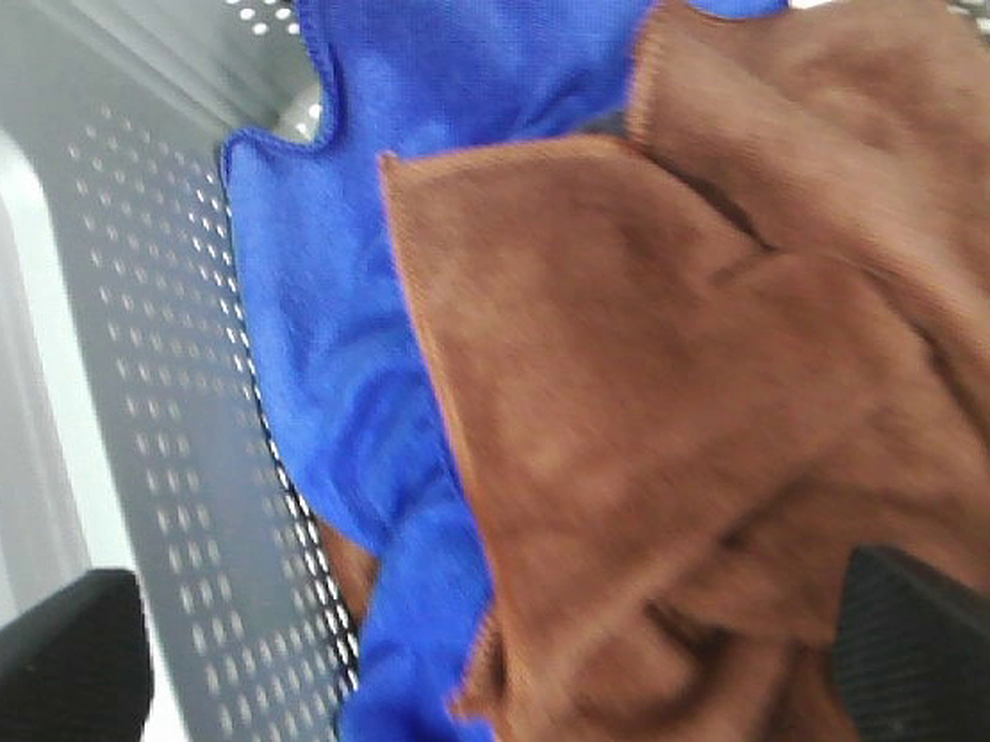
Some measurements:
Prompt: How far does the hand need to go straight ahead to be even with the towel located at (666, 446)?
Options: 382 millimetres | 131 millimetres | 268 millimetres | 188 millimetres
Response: 131 millimetres

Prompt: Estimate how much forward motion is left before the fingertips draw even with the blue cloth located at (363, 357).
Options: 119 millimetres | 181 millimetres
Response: 181 millimetres

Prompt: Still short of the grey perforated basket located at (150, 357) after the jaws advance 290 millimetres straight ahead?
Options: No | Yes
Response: No

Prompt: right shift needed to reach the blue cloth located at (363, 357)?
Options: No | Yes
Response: No

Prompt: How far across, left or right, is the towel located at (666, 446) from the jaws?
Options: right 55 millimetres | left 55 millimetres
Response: right 55 millimetres

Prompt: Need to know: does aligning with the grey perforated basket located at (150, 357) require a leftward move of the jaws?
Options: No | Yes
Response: Yes

